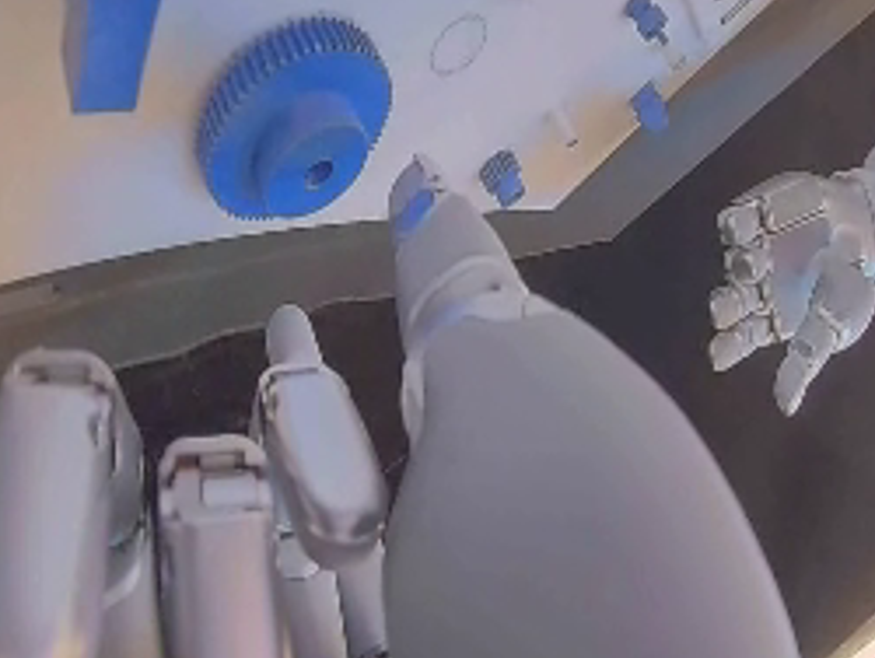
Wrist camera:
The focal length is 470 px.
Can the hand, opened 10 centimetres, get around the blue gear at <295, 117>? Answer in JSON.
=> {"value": true}
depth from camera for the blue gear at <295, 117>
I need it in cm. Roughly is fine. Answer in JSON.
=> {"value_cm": 12}
